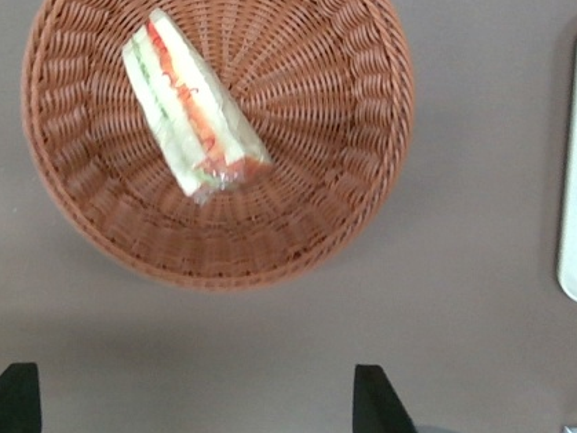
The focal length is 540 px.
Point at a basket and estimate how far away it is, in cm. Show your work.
Position in the image: (281, 7)
Opposite edges: (22, 92), (412, 92)
Size in pixels = 412 − 22 = 390 px
True size ≈ 28.8 cm
Depth = focal length × true size ÷ size in pixels = 540 × 28.8 ÷ 390 = 39.9 cm
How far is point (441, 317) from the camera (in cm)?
51.1
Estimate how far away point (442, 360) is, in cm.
52.5
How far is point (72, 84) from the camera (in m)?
0.425
